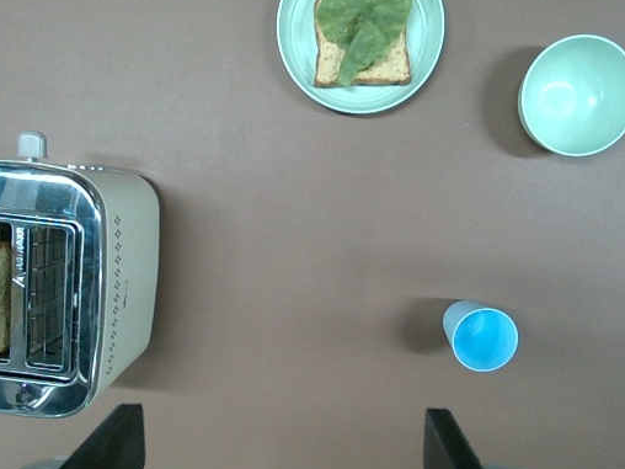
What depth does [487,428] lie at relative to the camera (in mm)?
648

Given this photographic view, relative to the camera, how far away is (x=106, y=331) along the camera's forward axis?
1.553 feet

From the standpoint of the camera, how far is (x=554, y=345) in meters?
0.633

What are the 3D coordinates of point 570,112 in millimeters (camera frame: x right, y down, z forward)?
(319, -151, 590)

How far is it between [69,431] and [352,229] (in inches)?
19.15

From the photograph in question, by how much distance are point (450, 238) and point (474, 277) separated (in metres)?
0.062

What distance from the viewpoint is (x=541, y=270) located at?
2.042 feet

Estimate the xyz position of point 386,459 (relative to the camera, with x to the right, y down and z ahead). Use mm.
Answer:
(105, 317, 655)

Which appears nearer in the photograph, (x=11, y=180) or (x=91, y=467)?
(x=91, y=467)

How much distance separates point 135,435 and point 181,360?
52.8 centimetres

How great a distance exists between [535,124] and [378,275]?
26.9 cm

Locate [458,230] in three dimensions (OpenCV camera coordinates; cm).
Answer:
(19.0, -0.5, 61.9)

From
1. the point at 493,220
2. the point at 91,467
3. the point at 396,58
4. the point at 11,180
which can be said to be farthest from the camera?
the point at 493,220

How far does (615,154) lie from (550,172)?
0.085 metres

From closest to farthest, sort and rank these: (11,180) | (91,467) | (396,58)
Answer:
(91,467) → (11,180) → (396,58)

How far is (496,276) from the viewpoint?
0.624m

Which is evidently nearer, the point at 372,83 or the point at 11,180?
the point at 11,180

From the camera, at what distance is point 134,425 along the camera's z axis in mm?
142

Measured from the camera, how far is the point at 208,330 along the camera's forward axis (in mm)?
639

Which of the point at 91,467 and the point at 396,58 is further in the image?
the point at 396,58

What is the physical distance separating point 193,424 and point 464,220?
0.461 metres

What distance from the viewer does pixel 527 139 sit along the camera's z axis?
60.5 cm

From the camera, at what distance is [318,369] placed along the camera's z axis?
2.107 feet
